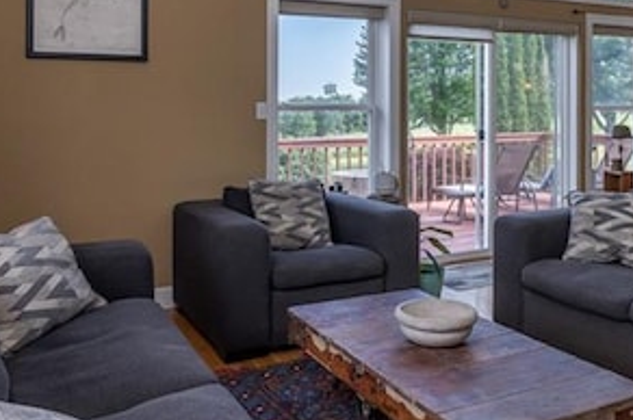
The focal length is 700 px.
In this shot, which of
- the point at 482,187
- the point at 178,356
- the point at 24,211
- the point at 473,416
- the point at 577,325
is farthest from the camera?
the point at 482,187

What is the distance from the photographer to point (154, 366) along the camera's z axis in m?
2.16

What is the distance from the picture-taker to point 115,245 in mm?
3018

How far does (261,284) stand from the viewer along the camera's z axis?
3.41 meters

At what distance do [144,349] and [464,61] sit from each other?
3730mm

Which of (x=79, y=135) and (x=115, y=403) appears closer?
(x=115, y=403)

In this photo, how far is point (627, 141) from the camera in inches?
236

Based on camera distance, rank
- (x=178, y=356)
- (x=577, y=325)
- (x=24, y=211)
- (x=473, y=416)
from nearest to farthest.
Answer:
(x=473, y=416), (x=178, y=356), (x=577, y=325), (x=24, y=211)

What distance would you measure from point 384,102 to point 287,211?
1.45 m

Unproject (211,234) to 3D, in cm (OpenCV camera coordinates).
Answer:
(-51, 11, 352)

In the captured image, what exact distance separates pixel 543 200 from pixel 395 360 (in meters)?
3.98

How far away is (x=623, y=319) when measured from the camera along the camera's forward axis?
2837 millimetres

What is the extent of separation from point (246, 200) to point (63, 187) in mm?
1021

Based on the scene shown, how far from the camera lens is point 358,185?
502 cm

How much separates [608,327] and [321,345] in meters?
1.25

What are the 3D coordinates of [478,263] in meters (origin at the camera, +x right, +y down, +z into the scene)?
(1.24, 0.39, 5.34)

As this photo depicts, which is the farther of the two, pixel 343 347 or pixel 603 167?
pixel 603 167

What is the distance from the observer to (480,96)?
528 cm

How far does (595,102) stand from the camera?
5.88 m

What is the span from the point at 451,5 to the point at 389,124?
1039 mm

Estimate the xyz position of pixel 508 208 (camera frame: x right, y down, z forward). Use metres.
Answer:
(1.57, -0.02, 5.63)

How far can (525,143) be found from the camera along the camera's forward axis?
18.2ft

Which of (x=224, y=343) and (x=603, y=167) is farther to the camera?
(x=603, y=167)
